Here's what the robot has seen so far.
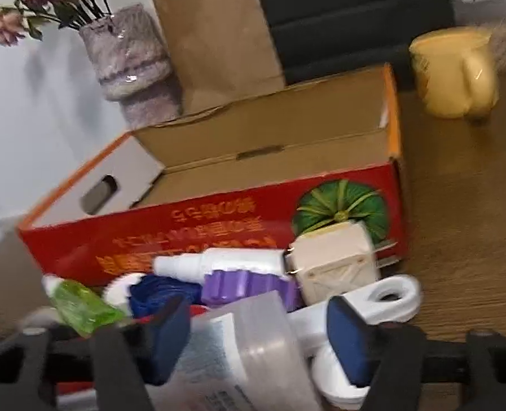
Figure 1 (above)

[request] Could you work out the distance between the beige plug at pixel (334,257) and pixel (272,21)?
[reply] From the beige plug at pixel (334,257) to pixel (272,21) it is 438 mm.
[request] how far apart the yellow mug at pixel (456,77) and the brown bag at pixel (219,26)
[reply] The estimated distance from the brown bag at pixel (219,26) to the yellow mug at pixel (456,77) is 385 mm.
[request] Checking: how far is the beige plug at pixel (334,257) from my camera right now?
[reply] The range from the camera to the beige plug at pixel (334,257) is 223 mm.
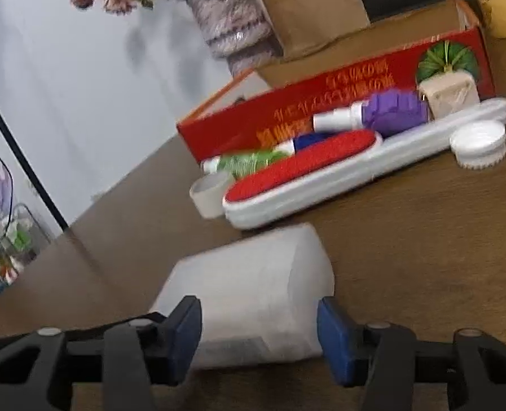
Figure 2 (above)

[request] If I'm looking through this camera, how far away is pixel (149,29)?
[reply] Pixel (149,29) sits 996 mm from the camera.
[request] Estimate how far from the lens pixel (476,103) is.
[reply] From the viewpoint of this photo, pixel (476,103) is 295 mm away.
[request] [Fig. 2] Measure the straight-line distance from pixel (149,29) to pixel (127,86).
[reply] The direct distance between pixel (149,29) and pixel (127,86) works out to 206 mm.
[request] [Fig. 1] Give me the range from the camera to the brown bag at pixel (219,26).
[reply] The brown bag at pixel (219,26) has a depth from the camera of 620 mm.
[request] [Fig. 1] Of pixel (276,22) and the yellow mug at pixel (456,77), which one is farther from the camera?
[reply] As for the yellow mug at pixel (456,77) and pixel (276,22), the farther away is pixel (276,22).
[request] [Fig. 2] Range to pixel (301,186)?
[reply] Relative to the camera, pixel (301,186) sits at a depth of 296 mm.
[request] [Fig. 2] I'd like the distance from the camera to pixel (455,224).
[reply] The distance from the camera to pixel (455,224) is 216 mm.
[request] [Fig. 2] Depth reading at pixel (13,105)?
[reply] Pixel (13,105) has a depth from the camera of 1447 mm.
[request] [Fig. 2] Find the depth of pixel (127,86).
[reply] Along the camera's viewing axis, pixel (127,86) is 1141 mm out.
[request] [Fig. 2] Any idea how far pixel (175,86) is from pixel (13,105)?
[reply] Between pixel (175,86) and pixel (13,105), the distance is 846 mm.
